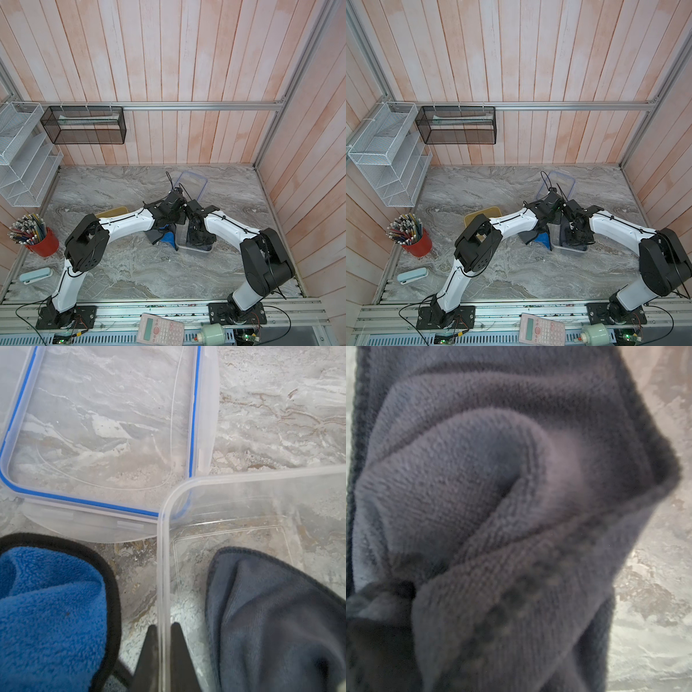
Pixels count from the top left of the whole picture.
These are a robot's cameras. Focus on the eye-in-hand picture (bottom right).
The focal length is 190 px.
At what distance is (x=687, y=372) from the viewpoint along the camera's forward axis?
0.125 meters

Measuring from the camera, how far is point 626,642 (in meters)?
0.194

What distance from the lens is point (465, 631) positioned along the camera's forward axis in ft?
0.169

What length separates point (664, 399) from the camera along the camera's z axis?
126mm

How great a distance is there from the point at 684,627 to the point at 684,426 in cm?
16.4

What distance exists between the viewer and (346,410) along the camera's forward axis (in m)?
0.072

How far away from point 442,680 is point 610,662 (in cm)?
19.5

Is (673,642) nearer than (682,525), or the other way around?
(682,525)

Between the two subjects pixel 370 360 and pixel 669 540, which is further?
pixel 669 540

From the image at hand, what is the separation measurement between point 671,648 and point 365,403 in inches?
11.49

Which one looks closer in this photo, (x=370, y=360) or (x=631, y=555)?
(x=370, y=360)

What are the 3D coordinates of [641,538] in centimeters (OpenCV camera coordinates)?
(8.1, 1.2, 15.8)

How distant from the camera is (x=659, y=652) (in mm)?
212

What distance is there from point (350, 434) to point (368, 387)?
2.2 cm

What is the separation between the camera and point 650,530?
0.158 metres

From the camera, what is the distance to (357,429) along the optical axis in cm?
7.3

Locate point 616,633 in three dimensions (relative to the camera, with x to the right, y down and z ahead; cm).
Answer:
(7.8, 8.9, 18.6)
